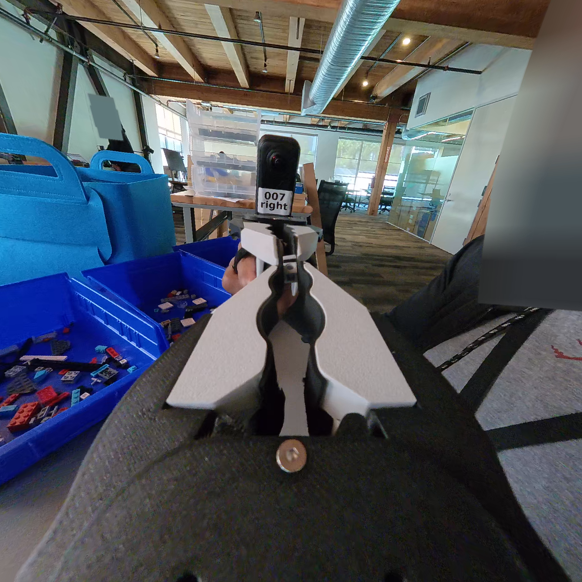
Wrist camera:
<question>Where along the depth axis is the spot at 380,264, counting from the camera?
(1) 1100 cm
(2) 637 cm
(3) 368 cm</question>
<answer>(3) 368 cm</answer>
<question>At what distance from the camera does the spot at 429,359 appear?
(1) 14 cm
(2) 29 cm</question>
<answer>(2) 29 cm</answer>
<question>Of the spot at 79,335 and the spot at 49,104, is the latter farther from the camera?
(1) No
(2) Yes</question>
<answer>(2) Yes</answer>
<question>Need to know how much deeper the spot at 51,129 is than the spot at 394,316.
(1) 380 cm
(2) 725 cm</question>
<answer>(1) 380 cm</answer>
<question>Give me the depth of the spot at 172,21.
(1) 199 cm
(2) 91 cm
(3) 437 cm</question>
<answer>(3) 437 cm</answer>
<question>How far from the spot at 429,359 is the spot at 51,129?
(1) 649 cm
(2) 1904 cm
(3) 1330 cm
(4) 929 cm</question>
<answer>(1) 649 cm</answer>
